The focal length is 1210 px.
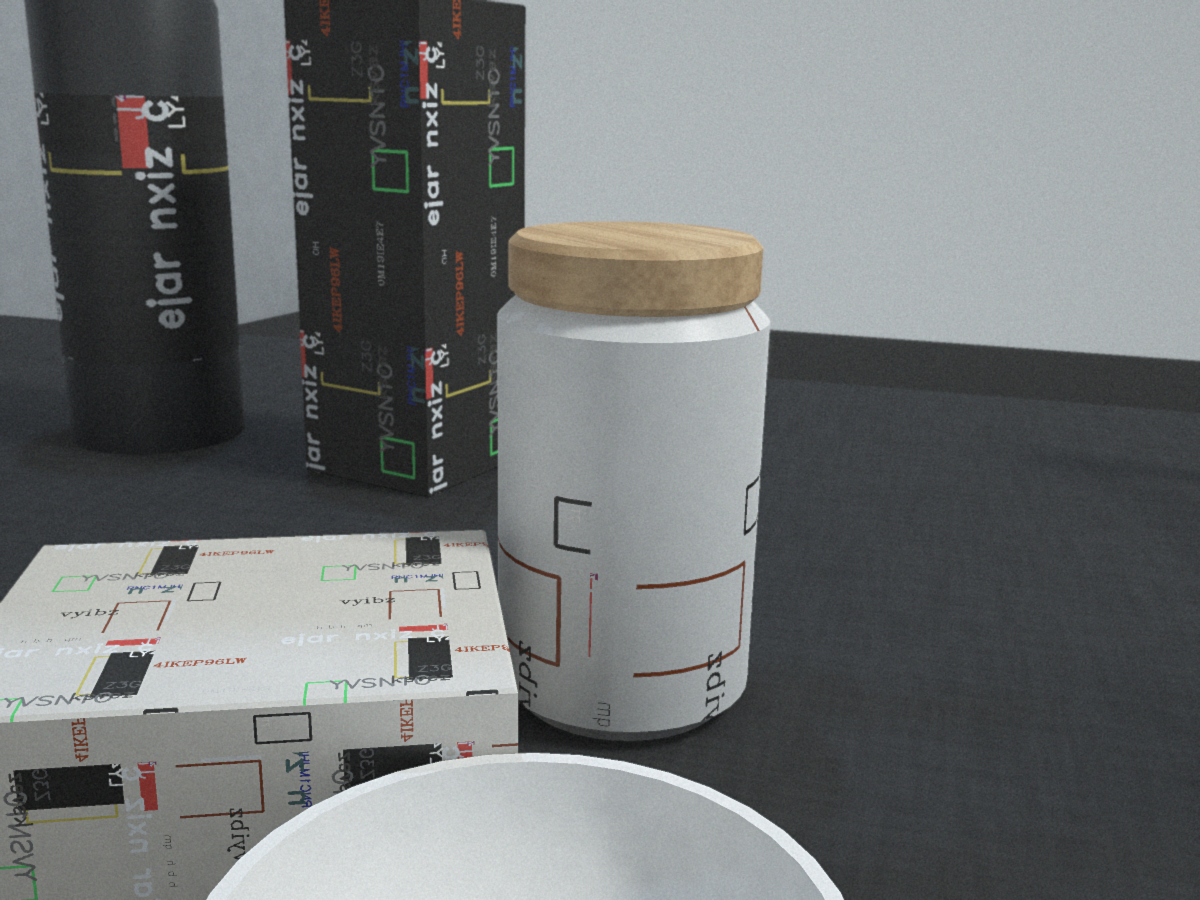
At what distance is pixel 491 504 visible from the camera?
47.4cm

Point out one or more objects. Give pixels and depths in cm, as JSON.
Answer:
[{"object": "jar", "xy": [629, 471], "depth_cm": 27.8}]

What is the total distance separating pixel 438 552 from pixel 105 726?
92 mm

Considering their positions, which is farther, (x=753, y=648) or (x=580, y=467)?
(x=753, y=648)

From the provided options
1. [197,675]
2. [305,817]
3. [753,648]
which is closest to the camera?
[305,817]

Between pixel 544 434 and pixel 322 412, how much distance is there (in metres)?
0.24

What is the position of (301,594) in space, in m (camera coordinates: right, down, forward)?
(-0.065, 0.031, 0.262)

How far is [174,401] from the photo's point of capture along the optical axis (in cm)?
52.3

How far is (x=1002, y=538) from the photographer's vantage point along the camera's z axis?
0.45 metres

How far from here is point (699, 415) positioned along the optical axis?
0.28 meters

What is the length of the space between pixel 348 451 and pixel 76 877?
28.5 cm

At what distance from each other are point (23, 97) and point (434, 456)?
375.0cm

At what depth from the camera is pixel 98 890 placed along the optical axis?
0.22 metres

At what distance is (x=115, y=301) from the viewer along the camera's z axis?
0.51 meters

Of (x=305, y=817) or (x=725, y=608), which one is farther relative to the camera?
(x=725, y=608)

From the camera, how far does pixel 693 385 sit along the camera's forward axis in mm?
275

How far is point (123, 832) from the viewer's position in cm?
21.9

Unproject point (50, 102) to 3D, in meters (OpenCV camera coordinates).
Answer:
(-0.222, -0.140, 0.488)
